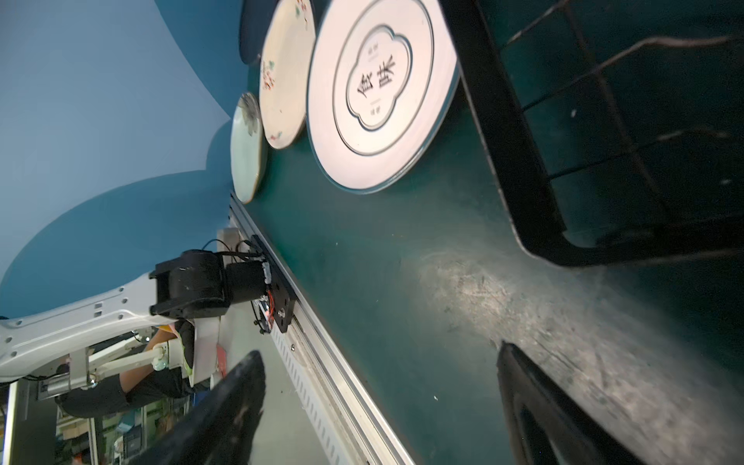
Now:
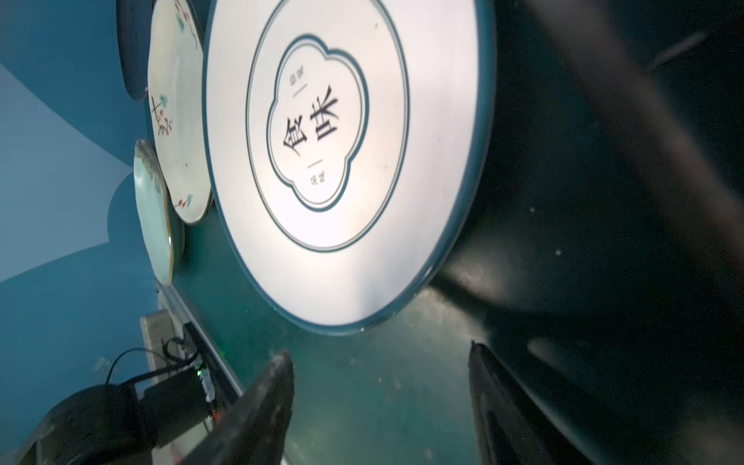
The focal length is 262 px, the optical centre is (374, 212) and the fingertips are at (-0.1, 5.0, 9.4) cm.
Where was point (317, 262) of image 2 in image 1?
[366, 162]
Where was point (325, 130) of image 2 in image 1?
[384, 81]
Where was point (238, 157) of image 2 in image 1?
[325, 100]
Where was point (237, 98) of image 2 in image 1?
[332, 62]
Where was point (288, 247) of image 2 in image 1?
[349, 155]
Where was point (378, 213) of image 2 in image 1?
[406, 127]
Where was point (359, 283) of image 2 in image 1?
[389, 168]
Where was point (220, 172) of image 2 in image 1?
[312, 108]
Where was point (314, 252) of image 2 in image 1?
[365, 156]
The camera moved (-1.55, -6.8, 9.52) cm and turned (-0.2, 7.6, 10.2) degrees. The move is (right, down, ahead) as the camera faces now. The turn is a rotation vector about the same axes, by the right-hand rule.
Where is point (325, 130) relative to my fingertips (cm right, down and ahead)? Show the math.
In image 1: (384, 81)
Lens distortion: small, but non-square pixels can throw off triangulation
Estimated depth ≈ 14.0 cm
Right of the camera ≈ -2.6 cm
Down from the camera ≈ -4.1 cm
Offset = (right, down, depth) − fingertips = (-2.6, -4.1, 14.0) − (-0.1, 5.0, 9.4) = (-2.5, -9.1, 4.6) cm
If I closed now, would that point be between the fingertips? no
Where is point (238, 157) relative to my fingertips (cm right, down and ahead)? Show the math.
In image 1: (325, 100)
Lens distortion: small, but non-square pixels can throw off triangulation
Estimated depth ≈ 18.8 cm
Right of the camera ≈ -9.7 cm
Down from the camera ≈ -3.7 cm
Offset = (right, down, depth) − fingertips = (-9.7, -3.7, 18.8) − (-0.1, 5.0, 9.4) = (-9.6, -8.7, 9.4) cm
If I closed now, would that point be between the fingertips? no
